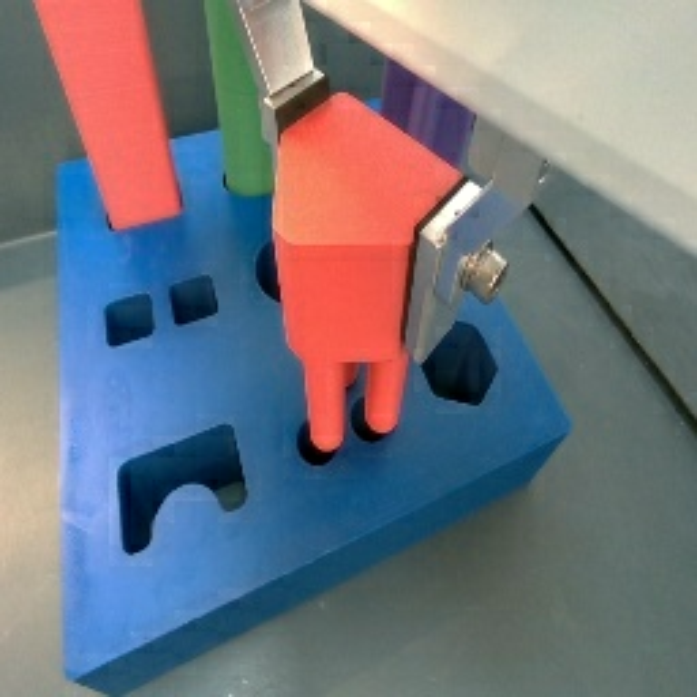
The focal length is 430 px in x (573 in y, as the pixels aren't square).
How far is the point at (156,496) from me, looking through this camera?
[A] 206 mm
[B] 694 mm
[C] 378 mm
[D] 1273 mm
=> [A] 206 mm
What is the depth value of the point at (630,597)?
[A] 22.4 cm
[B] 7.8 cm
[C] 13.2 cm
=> [A] 22.4 cm
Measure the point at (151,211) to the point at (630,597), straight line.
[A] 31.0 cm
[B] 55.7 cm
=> [A] 31.0 cm
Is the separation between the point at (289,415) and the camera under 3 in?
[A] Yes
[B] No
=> [B] No
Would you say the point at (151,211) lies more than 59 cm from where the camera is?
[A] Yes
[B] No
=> [B] No
